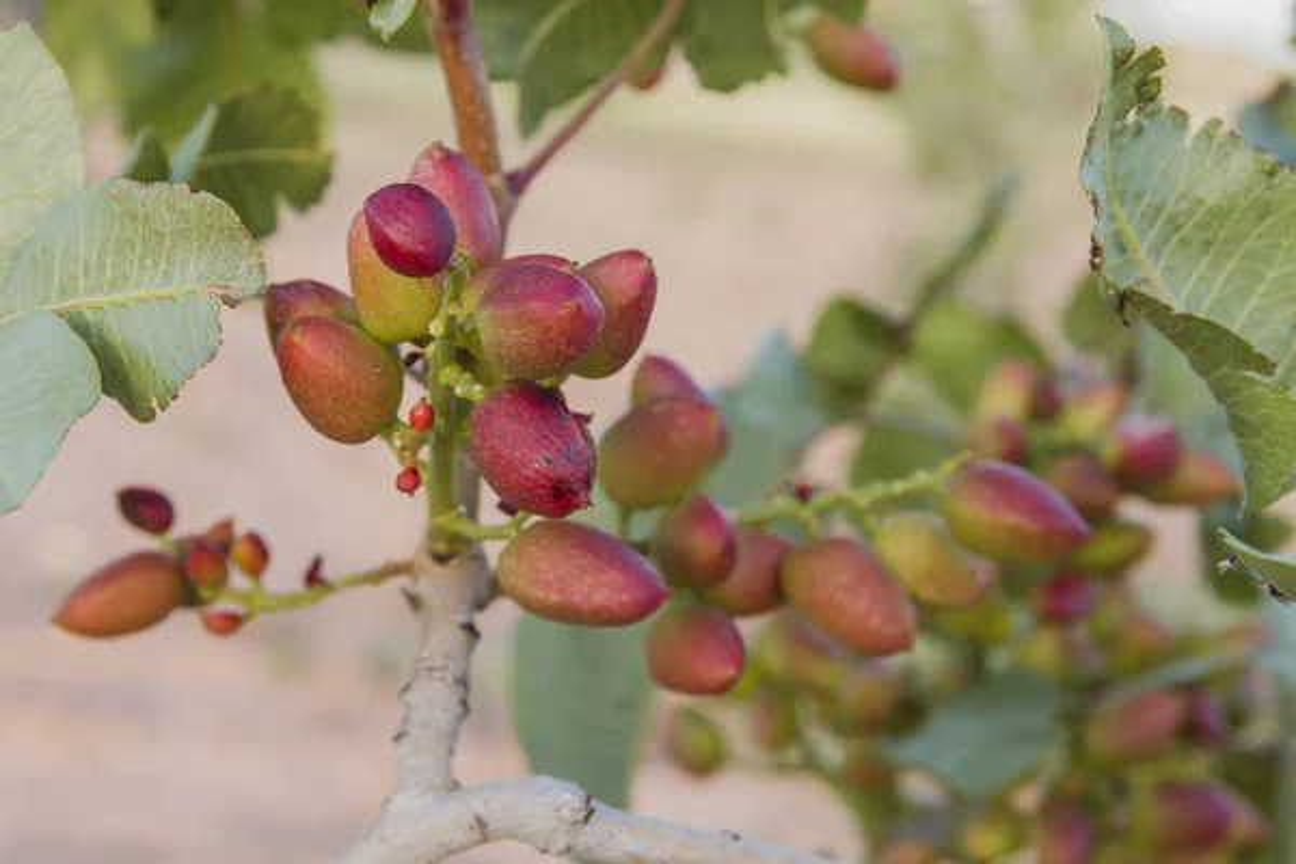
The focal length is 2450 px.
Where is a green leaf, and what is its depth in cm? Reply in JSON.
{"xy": [582, 703], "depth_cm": 44.7}
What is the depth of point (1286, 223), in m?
0.323
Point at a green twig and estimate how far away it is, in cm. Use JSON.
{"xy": [305, 595], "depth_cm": 33.1}
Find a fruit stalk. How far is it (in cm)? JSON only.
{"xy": [443, 417], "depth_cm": 31.4}
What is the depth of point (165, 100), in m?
0.472
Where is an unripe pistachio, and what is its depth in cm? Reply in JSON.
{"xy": [579, 575], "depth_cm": 31.4}
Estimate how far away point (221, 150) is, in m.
0.376
